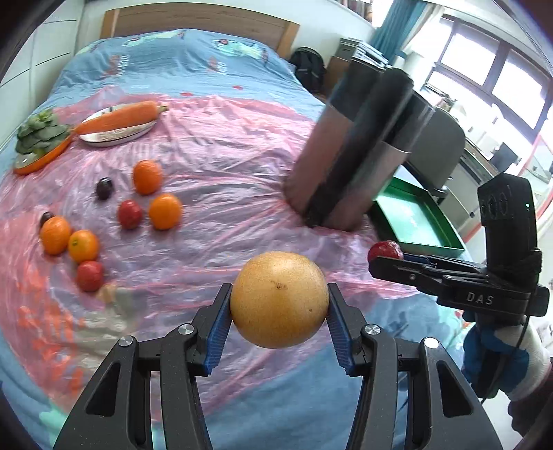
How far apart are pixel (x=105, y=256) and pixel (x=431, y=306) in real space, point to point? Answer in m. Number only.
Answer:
0.454
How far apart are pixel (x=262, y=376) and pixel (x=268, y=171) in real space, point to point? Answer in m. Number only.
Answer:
0.288
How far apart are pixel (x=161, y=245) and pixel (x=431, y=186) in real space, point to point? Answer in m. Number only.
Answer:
1.382
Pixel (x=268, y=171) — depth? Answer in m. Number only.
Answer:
0.334
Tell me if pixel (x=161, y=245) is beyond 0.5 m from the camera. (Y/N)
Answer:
N
